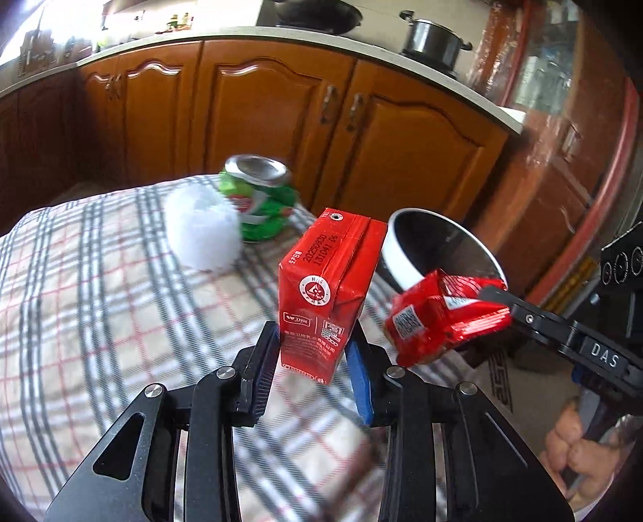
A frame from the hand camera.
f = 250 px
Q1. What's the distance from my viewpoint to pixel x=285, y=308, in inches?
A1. Approx. 3.8in.

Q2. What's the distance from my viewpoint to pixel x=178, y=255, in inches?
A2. Approx. 7.7in.

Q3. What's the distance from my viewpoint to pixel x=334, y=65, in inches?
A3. Approx. 18.3in.

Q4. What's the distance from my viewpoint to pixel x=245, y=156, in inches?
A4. Approx. 8.0in.

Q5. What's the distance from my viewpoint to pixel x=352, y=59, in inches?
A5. Approx. 17.5in.

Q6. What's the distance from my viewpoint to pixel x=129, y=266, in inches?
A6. Approx. 7.3in.

